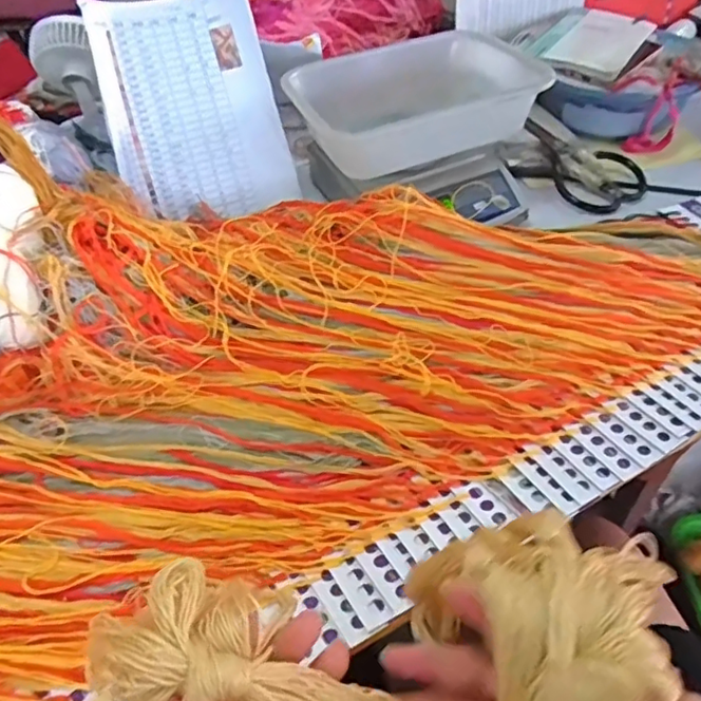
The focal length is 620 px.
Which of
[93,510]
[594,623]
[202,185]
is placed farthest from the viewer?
[202,185]

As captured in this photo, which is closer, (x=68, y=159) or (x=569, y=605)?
(x=569, y=605)

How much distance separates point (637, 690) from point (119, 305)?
1.568ft

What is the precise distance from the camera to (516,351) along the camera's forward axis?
559 millimetres

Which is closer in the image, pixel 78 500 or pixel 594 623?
pixel 594 623

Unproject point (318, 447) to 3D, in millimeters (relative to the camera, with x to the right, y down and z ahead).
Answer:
(-27, 80, 510)

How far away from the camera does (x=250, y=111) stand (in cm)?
69.9

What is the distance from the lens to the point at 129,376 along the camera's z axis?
55.2 cm

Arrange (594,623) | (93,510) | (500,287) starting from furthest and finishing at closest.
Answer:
(500,287)
(93,510)
(594,623)

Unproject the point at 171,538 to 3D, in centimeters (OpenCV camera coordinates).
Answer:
(-13.4, 14.1, 46.2)

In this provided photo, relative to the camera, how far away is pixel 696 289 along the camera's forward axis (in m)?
0.601

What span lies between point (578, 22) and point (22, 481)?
815 millimetres

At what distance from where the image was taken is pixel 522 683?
10.43 inches

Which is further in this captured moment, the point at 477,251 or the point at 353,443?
the point at 477,251

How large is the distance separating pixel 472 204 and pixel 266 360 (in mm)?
309

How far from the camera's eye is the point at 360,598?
0.434 meters

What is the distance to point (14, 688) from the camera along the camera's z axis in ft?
1.334

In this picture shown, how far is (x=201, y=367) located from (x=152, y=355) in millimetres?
45

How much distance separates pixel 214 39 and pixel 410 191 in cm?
28.0

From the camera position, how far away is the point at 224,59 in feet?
2.267

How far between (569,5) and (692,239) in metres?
0.450

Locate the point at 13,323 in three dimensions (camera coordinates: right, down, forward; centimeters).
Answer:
(-28.2, -2.2, 51.5)

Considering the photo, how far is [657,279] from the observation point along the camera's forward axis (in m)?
0.608
